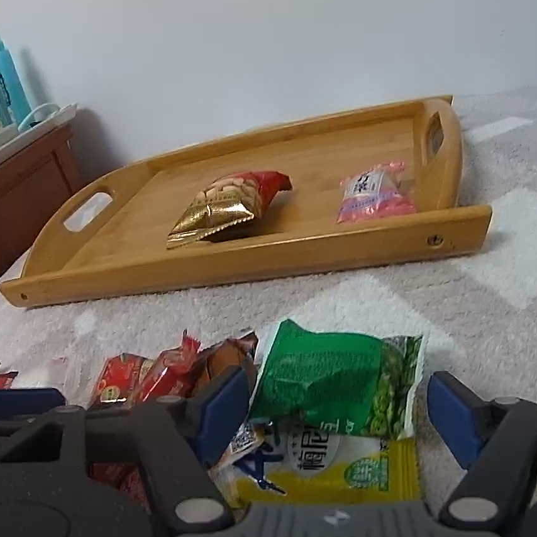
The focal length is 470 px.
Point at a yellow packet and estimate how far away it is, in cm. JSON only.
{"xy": [344, 473], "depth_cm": 14.9}
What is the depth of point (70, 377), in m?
0.244
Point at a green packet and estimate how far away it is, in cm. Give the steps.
Location: (337, 385)
Opposite edges: (262, 369), (409, 389)
Size in pixels = √((409 − 262)² + (389 − 369)²) = 148 px
Physical size ≈ 5.3 cm
Distance from the camera = focal length × physical size / size in pixels = 470 × 5.3 / 148 = 16.8 cm
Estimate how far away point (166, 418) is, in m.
0.084
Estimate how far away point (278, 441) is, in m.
0.158
